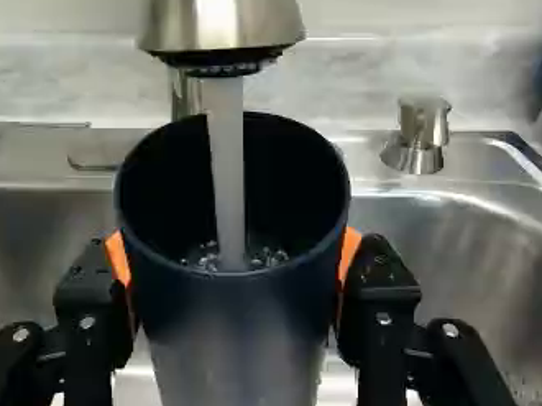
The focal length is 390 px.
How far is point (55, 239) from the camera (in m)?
0.369
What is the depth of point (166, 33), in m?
0.112
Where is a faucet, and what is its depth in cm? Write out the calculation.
Location: (411, 150)
Edge pixels: (408, 173), (427, 96)
Apparent span = sqrt((427 - 408)^2 + (173 - 96)^2) = 79 px
True span ≈ 6.7 cm
Depth = focal length * true span / apparent span = 390 * 6.7 / 79 = 33.1 cm
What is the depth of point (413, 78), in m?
0.405
